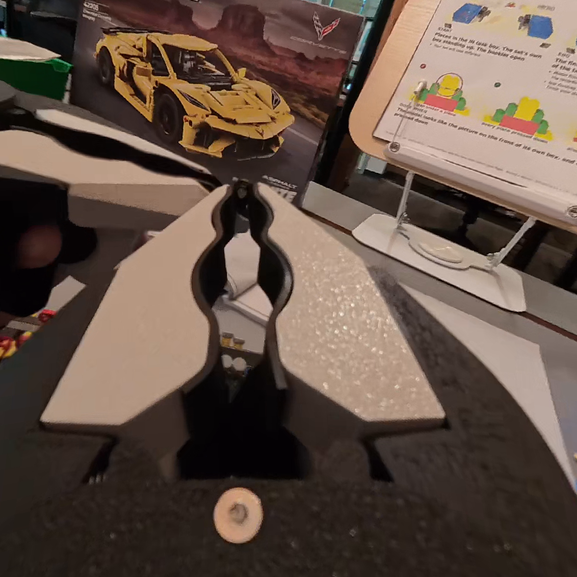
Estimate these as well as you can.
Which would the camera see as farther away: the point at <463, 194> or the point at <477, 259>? The point at <463, 194>.
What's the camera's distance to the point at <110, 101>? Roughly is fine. 55 cm.
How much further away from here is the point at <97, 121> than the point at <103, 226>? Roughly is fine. 3 cm.
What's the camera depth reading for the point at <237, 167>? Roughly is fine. 56 cm.
